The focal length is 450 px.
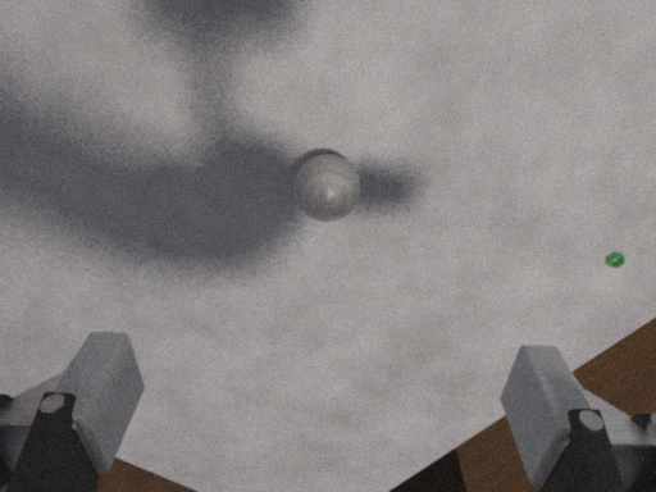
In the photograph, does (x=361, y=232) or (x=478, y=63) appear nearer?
(x=478, y=63)

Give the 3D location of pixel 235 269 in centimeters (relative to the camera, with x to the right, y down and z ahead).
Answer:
(-6.7, 1.7, 32.3)

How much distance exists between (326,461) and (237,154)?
12.47 inches

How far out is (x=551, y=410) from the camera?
9.8cm

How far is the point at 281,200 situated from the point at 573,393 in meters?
0.221

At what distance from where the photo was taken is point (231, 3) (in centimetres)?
23.6

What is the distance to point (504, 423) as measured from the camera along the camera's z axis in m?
1.364

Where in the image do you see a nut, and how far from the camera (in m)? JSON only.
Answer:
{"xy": [613, 258], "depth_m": 0.309}

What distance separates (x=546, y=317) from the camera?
343mm

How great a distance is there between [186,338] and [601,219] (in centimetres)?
31.4

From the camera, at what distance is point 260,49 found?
247mm

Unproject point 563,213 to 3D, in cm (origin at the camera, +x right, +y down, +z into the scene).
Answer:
(15.5, -2.2, 29.7)

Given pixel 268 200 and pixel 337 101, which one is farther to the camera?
pixel 268 200

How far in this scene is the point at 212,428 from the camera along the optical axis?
16.35 inches

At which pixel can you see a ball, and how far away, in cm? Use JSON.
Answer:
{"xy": [327, 188], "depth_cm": 24.9}

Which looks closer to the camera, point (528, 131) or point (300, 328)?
point (528, 131)

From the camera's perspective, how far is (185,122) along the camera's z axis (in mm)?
269

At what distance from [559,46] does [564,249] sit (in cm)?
13.4

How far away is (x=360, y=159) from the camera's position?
0.917 ft
